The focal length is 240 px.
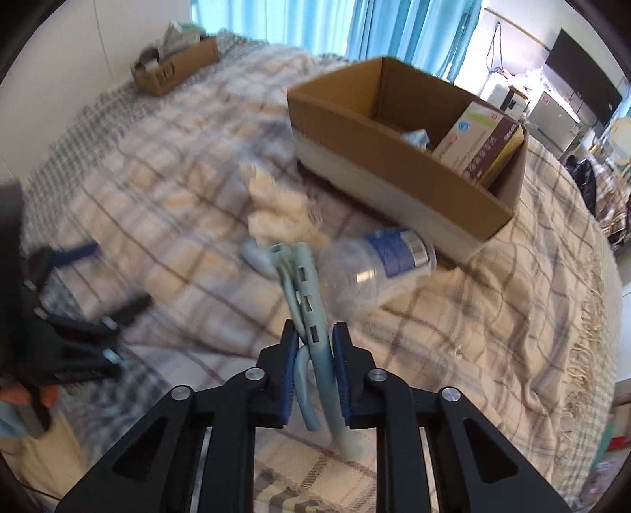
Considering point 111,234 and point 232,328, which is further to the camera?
point 111,234

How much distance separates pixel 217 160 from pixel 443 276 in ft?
0.96

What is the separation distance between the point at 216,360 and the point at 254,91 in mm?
433

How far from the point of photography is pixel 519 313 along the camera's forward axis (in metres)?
0.20

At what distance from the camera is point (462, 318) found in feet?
0.67

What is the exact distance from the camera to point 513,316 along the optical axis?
0.21 m

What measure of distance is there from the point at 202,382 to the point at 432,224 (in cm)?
22.2

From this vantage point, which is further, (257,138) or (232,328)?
(257,138)

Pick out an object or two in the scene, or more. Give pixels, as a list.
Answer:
- pale blue-green plastic hanger (306, 292)

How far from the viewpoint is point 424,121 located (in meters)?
0.28

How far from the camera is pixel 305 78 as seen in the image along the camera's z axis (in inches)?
15.00

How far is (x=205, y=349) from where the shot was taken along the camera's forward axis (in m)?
0.18

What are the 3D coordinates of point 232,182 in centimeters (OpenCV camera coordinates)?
(-9.3, -9.3, 25.3)

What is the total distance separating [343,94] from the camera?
24.0 centimetres

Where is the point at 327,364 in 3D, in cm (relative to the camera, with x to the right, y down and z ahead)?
(0.6, 4.3, 9.9)

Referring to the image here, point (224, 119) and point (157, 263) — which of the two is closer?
point (157, 263)

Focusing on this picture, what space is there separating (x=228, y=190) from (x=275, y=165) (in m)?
0.07

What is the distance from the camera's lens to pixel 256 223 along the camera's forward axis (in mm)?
209
